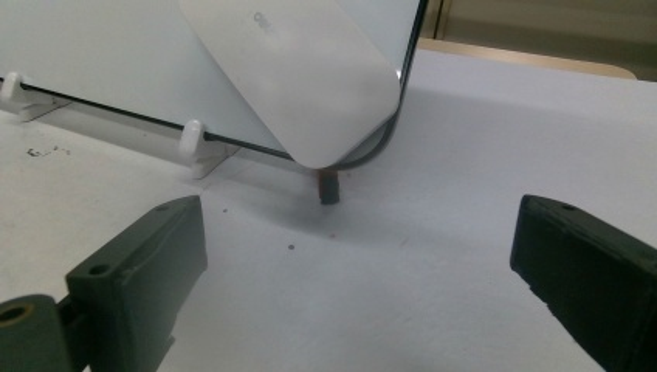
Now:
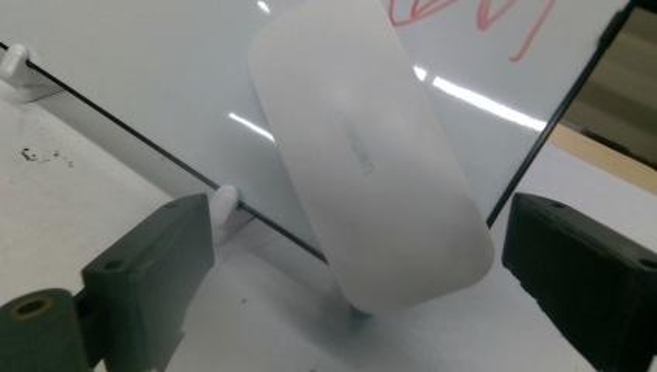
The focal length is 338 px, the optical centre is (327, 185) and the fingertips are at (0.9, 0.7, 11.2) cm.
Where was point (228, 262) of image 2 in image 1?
[209, 189]
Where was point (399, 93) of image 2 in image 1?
out of view
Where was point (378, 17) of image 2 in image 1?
out of view
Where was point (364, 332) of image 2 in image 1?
[336, 212]
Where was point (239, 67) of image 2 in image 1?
[180, 25]
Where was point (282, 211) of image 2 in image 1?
[242, 128]
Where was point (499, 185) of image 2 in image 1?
[402, 42]
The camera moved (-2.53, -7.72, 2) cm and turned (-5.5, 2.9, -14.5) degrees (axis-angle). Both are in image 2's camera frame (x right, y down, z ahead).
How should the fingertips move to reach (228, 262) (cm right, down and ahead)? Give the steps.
Match in image 1: (209, 189)
Lens distortion: small
Corrected for the turn = (209, 189) rotated by (5.5, -2.9, 14.5) degrees = (196, 124)
Shift in y = 124 - 262 = -138 px
Pixels from centre = 124 - 185 = -61 px
Depth = (focal length * move down - pixels from centre * move ahead) / shift = (338 * (-7.72) - (-61) * 2) / (-138) = (-2609.36 - (-122)) / (-138) = -2487.36 / (-138) = 18.0 cm
Right of the camera = (x - centre x) * depth / focal length = (228 - 327) * 18.0 / 338 = -5.3 cm
Down from the camera = (y - centre y) * depth / focal length = (262 - 185) * 18.0 / 338 = 4.1 cm
Offset = (right, down, depth) - fingertips = (-5.3, 4.1, 18.0) - (0.9, 0.7, 11.2) = (-6.2, 3.4, 6.8) cm
Between the fingers? no
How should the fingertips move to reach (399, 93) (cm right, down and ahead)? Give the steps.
Match in image 1: out of view, so can't triangulate
Estimated depth ≈ 13.5 cm
Right of the camera = (x - centre x) * depth / focal length = (399 - 327) * 13.5 / 338 = 2.9 cm
Down from the camera = (y - centre y) * depth / focal length = (93 - 185) * 13.5 / 338 = -3.7 cm
Offset = (right, down, depth) - fingertips = (2.9, -3.7, 13.5) - (0.9, 0.7, 11.2) = (2.0, -4.4, 2.3) cm
Between the fingers? no
